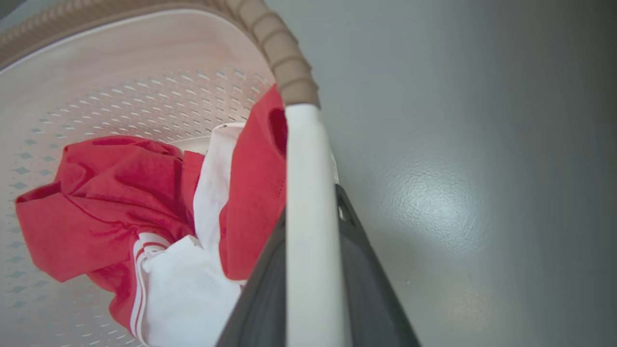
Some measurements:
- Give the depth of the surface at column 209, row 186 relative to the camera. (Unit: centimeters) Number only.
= 17.2
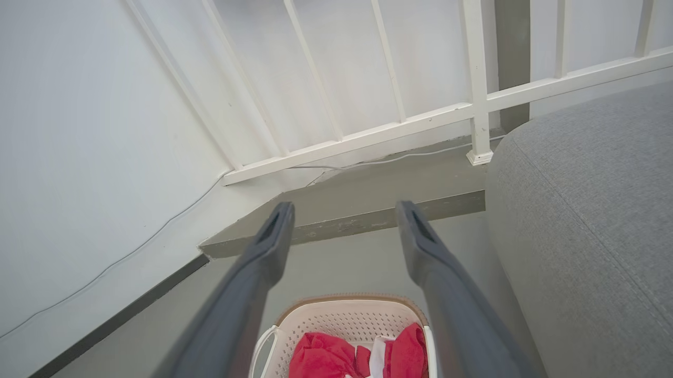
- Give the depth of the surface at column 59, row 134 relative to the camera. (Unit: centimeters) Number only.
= 62.5
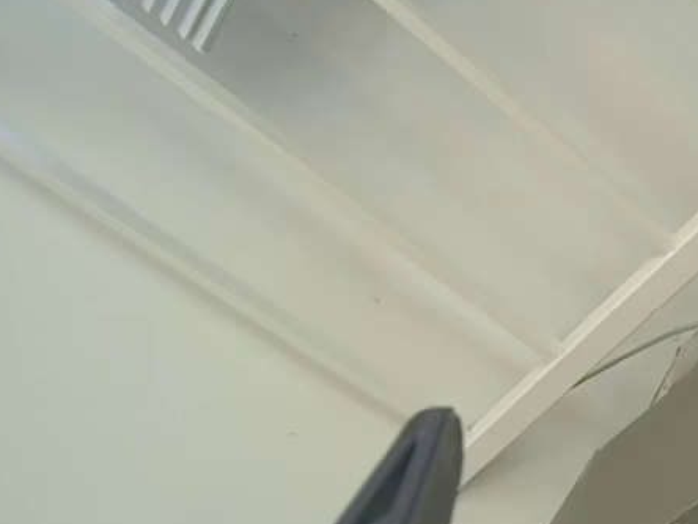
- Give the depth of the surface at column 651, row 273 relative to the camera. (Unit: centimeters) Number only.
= 75.5
